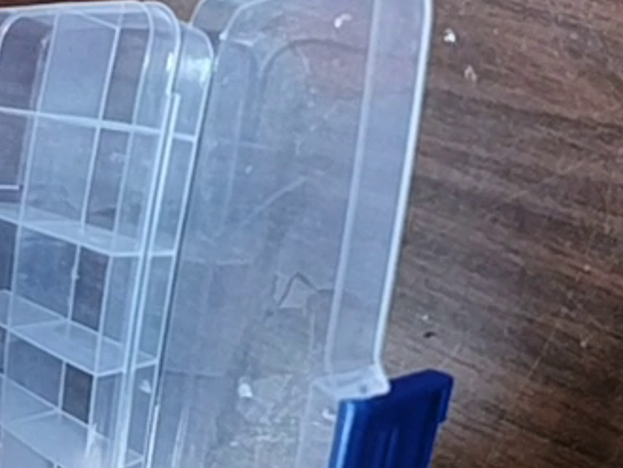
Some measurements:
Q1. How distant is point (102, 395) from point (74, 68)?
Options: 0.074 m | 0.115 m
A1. 0.074 m

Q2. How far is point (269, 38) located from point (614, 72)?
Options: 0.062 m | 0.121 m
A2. 0.062 m

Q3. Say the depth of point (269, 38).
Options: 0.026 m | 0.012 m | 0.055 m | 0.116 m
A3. 0.116 m

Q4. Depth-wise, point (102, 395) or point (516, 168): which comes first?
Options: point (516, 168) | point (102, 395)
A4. point (516, 168)

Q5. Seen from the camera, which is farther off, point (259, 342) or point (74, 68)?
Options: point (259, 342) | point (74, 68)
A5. point (74, 68)

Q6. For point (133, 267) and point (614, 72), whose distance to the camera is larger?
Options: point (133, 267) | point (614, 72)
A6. point (133, 267)

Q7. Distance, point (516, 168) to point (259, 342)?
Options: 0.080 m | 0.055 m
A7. 0.055 m

